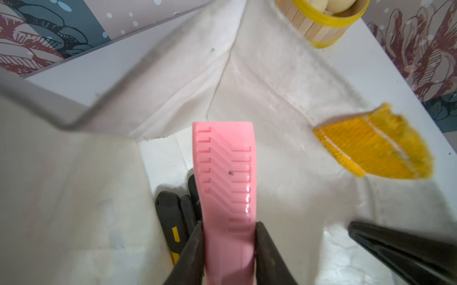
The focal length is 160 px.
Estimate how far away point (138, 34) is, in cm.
30.6
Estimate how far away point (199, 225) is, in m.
0.09
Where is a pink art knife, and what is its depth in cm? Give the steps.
Pixel: (226, 177)
Edge pixels: (200, 203), (256, 203)
Size in the image = 256 - 200 = 56 px
Actual size ~ 2.8 cm
Depth = focal length * actual size / size in the image = 160 * 2.8 / 56 = 8.0 cm
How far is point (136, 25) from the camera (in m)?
0.32
